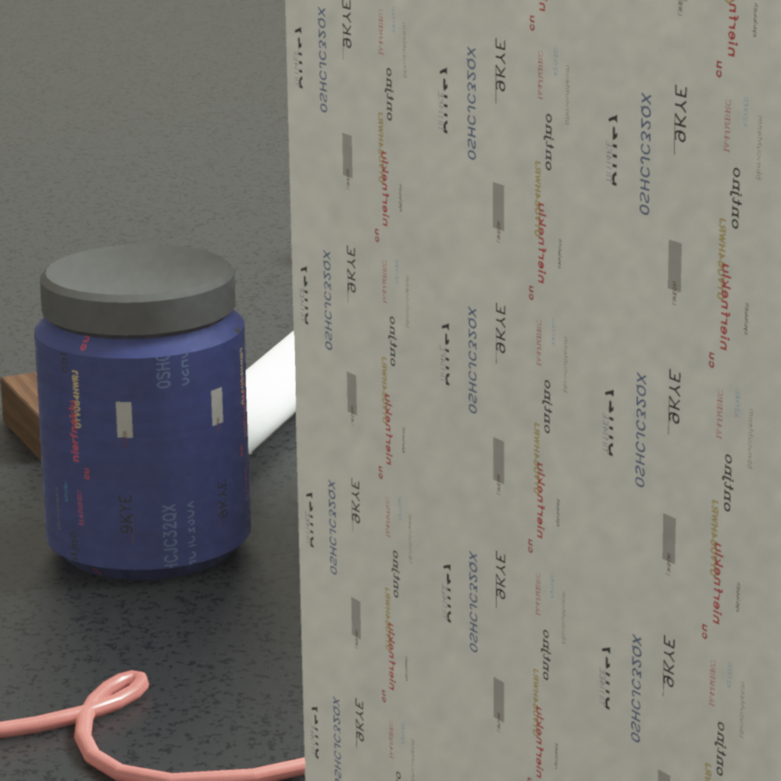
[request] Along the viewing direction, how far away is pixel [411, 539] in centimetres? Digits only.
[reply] 66.7
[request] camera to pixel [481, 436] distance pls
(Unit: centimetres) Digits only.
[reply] 63.3
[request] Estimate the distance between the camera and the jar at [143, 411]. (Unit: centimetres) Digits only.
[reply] 88.7
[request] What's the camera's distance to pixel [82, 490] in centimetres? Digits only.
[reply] 90.1
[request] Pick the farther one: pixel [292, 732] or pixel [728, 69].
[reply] pixel [292, 732]
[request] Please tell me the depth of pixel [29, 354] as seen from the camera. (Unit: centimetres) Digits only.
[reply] 114.6
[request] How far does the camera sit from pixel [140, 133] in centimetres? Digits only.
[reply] 152.8
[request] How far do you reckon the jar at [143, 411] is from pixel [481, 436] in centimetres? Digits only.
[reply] 27.3
